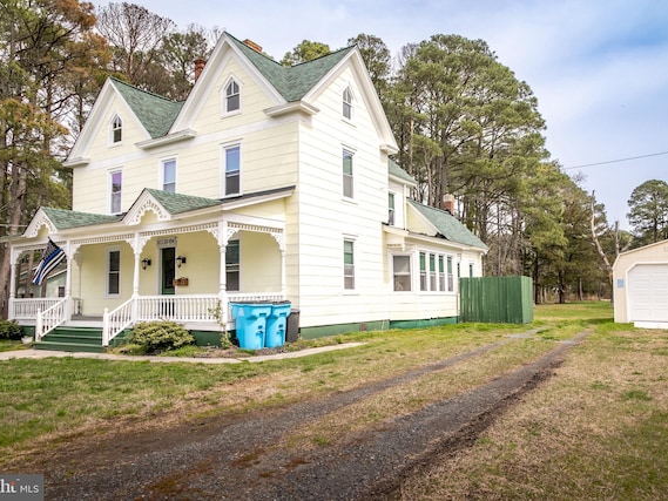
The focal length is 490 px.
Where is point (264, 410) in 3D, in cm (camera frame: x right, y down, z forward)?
(-91, 210, 645)

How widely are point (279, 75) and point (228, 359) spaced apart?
9.93 meters

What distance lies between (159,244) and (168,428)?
1182 centimetres

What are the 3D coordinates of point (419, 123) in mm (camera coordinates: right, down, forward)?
(6345, -9385, 36259)

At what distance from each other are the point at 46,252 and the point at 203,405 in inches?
485

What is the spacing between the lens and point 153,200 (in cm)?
1334

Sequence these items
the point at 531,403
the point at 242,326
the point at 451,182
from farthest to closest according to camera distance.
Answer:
1. the point at 451,182
2. the point at 242,326
3. the point at 531,403

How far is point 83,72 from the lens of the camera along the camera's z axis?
25955 mm

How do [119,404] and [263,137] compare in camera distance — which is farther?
[263,137]

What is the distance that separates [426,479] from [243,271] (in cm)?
1152

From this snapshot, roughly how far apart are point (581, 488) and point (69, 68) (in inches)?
1166

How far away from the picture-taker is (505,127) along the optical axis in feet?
118

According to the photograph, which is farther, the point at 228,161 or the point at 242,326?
the point at 228,161

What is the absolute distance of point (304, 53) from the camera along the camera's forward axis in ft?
107

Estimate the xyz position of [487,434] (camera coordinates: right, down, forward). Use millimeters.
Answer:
(1598, 1914, 5084)

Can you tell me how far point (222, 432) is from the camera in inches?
215

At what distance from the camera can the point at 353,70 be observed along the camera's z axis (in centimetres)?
1717

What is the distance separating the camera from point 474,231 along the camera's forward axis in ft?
140

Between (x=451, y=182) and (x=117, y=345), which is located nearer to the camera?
(x=117, y=345)

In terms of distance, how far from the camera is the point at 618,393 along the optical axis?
22.7 ft

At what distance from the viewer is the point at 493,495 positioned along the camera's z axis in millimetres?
3604

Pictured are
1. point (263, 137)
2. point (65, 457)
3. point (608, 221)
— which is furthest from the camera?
point (608, 221)

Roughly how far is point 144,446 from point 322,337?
32.1 ft
